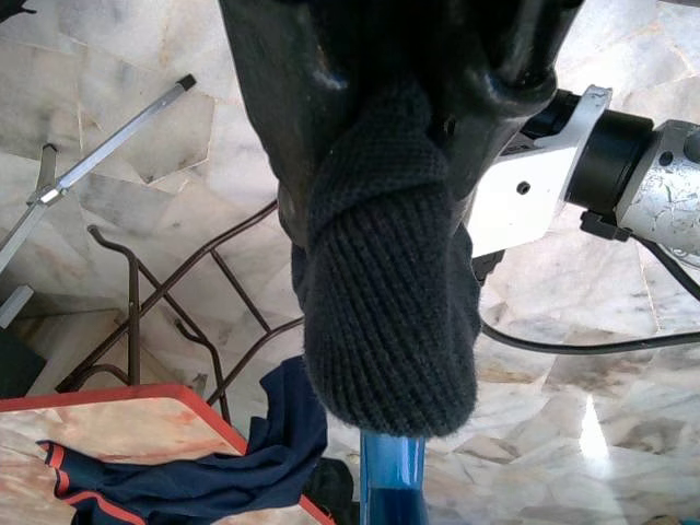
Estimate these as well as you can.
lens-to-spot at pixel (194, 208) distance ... 1.13 meters
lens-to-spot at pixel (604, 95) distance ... 0.21 meters
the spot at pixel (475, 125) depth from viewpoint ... 0.07 meters
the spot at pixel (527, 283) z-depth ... 1.19 meters
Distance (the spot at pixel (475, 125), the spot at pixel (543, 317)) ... 1.33 meters
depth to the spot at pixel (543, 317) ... 1.27 meters
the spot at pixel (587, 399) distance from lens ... 1.49 meters
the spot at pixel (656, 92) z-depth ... 0.85 meters
